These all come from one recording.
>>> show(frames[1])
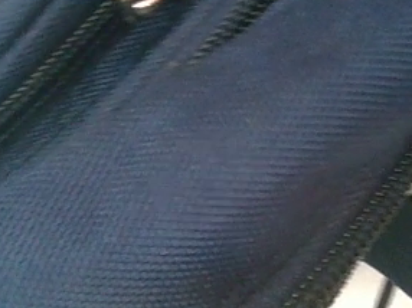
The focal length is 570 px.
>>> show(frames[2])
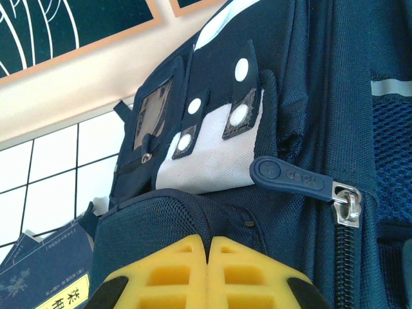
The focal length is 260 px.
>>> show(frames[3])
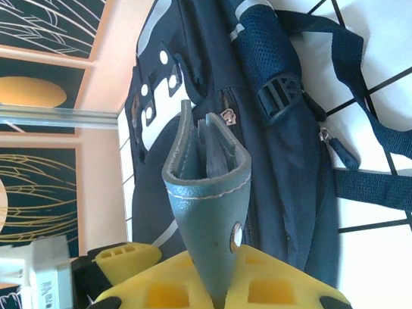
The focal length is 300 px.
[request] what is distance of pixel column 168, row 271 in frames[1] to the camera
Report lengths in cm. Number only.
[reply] 8.3
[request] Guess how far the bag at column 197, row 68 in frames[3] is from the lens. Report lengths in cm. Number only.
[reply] 28.3
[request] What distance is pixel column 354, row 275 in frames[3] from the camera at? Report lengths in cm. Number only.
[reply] 24.1
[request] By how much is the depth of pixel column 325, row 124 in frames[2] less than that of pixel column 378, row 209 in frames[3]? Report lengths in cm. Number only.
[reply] 10.4
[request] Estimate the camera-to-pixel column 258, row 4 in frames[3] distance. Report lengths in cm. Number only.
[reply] 26.7
